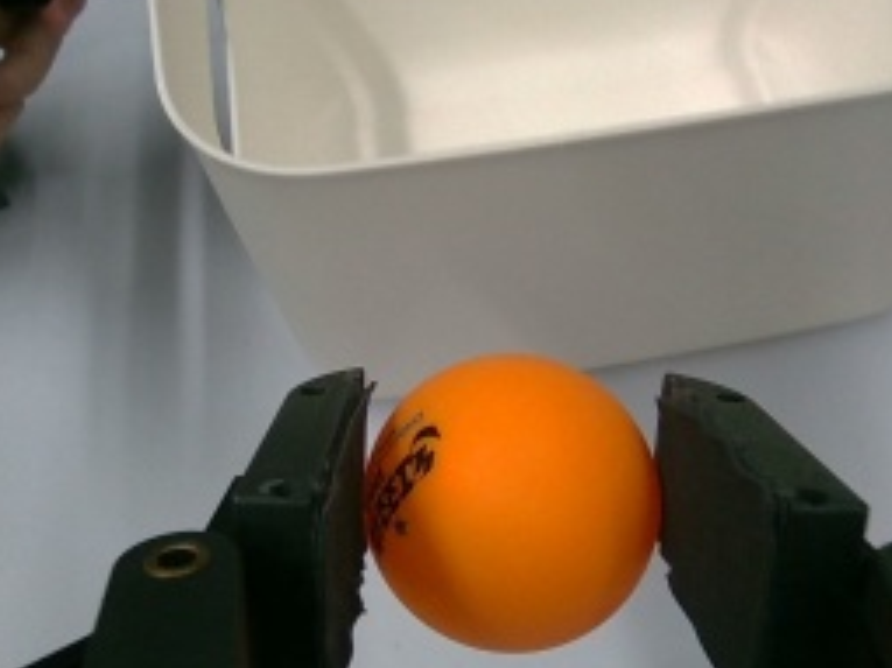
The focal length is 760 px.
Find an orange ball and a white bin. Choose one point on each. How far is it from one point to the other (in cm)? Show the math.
Orange ball: pixel (512, 477), depth ≈ 7.8 cm
White bin: pixel (624, 155), depth ≈ 17.0 cm
Offset across the image ≈ 6.8 cm
Depth offset = 17.0 - 7.8 = 9.2 cm
Total distance = √(offset across the image² + depth offset²) = √(6.8² + 9.2²) = 11.4 cm
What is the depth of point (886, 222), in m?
0.22
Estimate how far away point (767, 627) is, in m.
0.07
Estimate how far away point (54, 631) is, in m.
0.27
